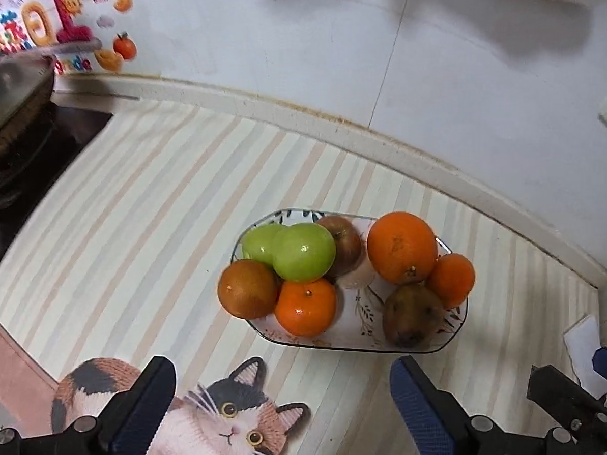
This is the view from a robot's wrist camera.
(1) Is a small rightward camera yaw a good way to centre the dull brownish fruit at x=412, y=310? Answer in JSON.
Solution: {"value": "yes"}
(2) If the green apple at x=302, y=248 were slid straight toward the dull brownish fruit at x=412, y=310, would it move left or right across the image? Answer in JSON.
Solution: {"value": "right"}
